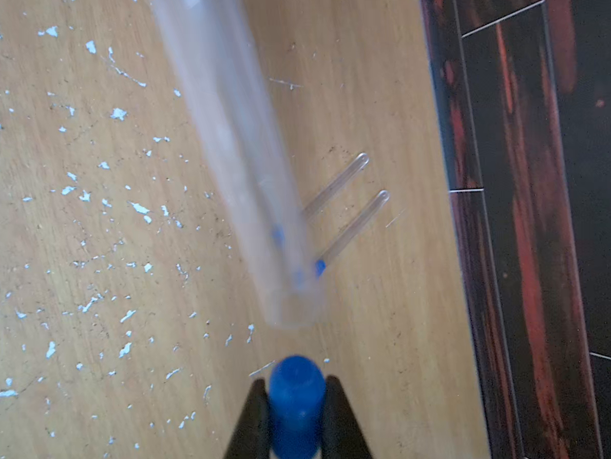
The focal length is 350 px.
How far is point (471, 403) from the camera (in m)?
0.591
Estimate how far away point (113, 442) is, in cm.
26.9
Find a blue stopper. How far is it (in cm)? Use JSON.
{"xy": [297, 385], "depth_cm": 8.2}
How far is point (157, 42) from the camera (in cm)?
30.3
